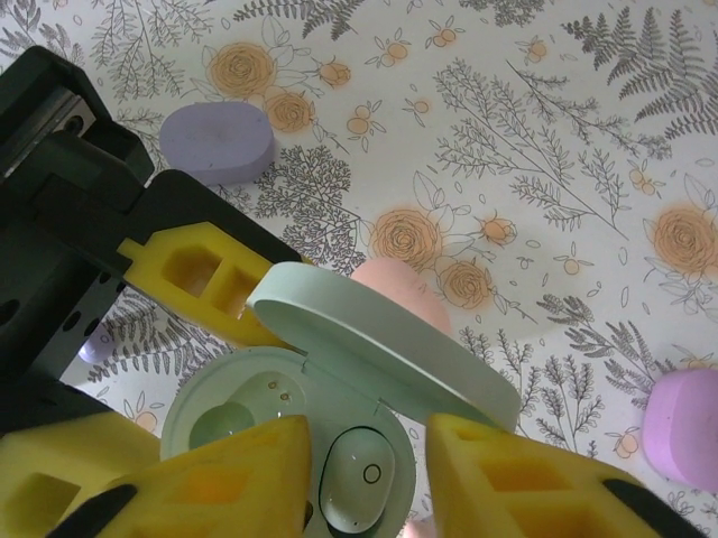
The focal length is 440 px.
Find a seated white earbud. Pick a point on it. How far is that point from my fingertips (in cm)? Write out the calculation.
Where the fingertips would meet: at (367, 435), depth ≈ 9.3 cm
Seated white earbud: at (360, 483), depth ≈ 9.5 cm
Forward = object depth − fingertip depth = 9.5 − 9.3 = 0.2 cm
Right of the fingertips ≈ -0.2 cm
Down from the fingertips ≈ 1.1 cm
Straight-line distance = √(forward² + right² + down²) = √(0.2² + (-0.2)² + 1.1²) = 1.1 cm
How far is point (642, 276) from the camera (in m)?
0.26
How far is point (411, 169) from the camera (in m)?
0.26
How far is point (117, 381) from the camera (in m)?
0.22
